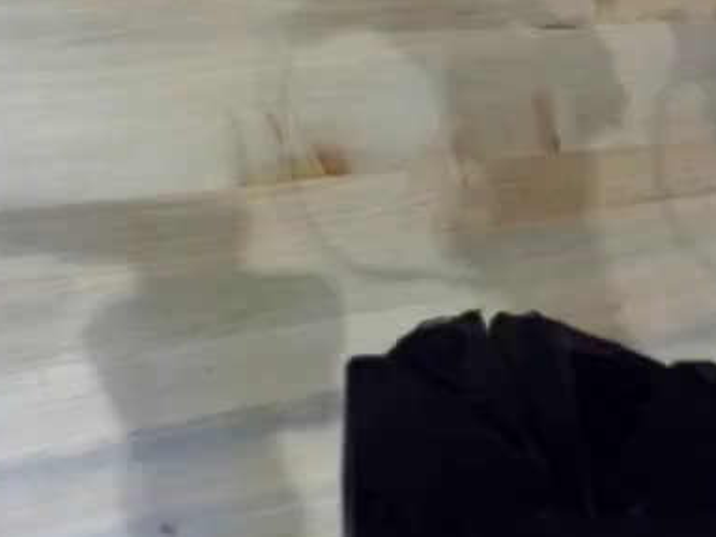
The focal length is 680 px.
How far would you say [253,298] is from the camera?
42.4 cm

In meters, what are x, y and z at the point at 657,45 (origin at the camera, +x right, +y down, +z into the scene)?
(0.229, -0.170, 0.533)

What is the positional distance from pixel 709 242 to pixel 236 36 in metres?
0.396

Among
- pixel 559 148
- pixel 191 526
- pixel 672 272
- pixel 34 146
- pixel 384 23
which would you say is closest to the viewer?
pixel 34 146

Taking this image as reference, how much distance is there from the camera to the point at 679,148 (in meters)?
0.540

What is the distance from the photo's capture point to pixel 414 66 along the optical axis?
46.2 cm

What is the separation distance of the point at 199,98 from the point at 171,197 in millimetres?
63

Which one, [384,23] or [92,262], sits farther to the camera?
[384,23]

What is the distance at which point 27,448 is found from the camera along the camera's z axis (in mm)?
378

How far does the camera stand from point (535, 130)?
19.49 inches

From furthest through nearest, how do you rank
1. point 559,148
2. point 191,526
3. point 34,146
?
point 559,148 > point 191,526 > point 34,146

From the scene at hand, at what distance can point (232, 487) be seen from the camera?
41.9 cm

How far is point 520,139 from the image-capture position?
49.1 cm

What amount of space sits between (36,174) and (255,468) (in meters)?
0.218

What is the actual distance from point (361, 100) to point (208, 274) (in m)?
0.152

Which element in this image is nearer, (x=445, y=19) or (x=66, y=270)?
(x=66, y=270)

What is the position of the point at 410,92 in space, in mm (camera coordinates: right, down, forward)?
(35, -118, 460)

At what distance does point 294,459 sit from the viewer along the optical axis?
432 mm

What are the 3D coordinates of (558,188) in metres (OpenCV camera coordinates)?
(0.145, -0.058, 0.502)

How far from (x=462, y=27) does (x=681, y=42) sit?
7.50 inches

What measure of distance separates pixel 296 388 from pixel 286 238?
0.096 metres

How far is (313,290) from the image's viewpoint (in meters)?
0.437

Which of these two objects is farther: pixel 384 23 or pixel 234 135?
pixel 384 23
